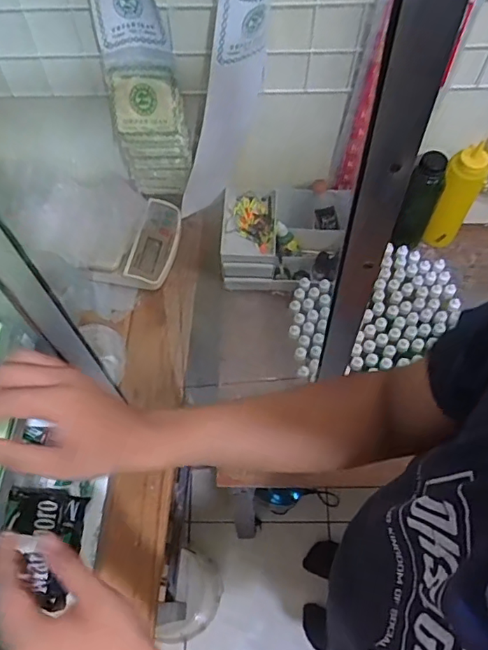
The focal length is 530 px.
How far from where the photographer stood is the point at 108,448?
377mm

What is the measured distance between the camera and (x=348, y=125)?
79.8cm

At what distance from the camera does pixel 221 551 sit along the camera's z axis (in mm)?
1373

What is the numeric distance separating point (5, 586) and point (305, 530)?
118.7 cm

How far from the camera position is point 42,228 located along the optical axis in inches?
31.34

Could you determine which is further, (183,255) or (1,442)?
(183,255)

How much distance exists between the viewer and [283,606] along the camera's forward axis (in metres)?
1.317

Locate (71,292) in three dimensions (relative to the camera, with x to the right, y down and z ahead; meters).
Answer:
(-0.256, -0.046, 0.785)

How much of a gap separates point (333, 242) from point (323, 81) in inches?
10.80

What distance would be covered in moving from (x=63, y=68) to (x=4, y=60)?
74 millimetres

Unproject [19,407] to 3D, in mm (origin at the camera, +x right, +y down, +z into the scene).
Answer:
(-161, 60, 370)

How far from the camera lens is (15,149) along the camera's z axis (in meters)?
0.800

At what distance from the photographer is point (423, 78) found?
510 mm

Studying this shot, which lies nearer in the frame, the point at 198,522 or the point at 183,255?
the point at 183,255

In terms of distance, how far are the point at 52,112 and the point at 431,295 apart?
63.9cm

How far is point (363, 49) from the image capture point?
0.713 meters

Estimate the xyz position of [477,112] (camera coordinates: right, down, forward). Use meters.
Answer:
(0.326, -0.293, 0.785)

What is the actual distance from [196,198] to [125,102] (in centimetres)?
20.6

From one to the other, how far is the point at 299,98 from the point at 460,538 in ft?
2.114

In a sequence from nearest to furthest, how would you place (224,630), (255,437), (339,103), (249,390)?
(255,437) → (339,103) → (249,390) → (224,630)

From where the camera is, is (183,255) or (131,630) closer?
(131,630)

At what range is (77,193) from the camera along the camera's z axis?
84.3 cm

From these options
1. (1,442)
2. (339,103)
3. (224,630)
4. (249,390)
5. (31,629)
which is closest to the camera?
(31,629)
